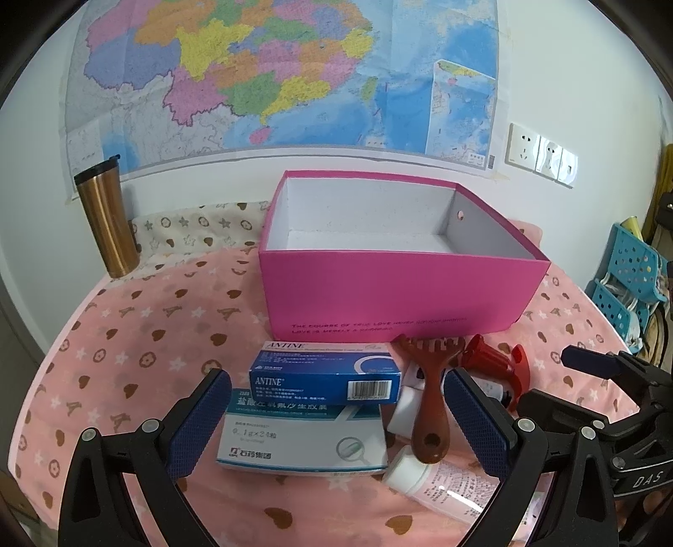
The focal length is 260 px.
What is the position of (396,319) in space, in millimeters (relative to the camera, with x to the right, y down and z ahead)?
(54, 21, 234)

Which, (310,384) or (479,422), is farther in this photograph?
(310,384)

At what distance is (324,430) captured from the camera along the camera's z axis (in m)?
0.166

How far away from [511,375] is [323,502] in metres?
0.207

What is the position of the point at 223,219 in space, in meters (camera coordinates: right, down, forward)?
(-0.195, -0.132, 0.398)

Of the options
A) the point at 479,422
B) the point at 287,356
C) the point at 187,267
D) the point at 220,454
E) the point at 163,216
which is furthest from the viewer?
the point at 163,216

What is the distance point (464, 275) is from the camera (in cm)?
20.5

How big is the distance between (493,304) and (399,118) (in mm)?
320

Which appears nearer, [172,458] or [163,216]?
[172,458]

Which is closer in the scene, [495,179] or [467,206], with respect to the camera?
[467,206]

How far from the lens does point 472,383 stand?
0.297 ft

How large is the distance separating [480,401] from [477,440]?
0.048 ft

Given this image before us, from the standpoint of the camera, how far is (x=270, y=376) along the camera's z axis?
16.7 centimetres

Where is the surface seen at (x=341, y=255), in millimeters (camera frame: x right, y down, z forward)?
(3, -29, 184)

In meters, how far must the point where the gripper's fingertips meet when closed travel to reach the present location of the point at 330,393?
0.053

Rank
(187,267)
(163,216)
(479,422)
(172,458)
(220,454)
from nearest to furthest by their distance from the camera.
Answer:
1. (172,458)
2. (479,422)
3. (220,454)
4. (187,267)
5. (163,216)

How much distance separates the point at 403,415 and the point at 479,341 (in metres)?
0.111

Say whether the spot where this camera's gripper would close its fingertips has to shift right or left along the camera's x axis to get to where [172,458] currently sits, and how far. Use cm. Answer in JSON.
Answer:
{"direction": "left", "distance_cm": 4.8}

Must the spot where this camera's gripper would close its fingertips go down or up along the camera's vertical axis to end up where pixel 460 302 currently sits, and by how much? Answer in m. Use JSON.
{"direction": "up", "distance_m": 0.029}

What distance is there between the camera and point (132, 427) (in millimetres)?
151

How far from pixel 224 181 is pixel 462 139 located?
0.426 meters

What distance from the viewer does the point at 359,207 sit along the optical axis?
1.320 ft

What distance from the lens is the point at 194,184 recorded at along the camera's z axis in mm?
381

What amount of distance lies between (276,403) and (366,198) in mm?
332

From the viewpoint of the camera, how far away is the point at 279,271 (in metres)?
0.189

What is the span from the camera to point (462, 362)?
0.225 meters

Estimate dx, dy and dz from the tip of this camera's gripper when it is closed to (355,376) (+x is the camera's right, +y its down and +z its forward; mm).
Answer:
(12, 20, 40)
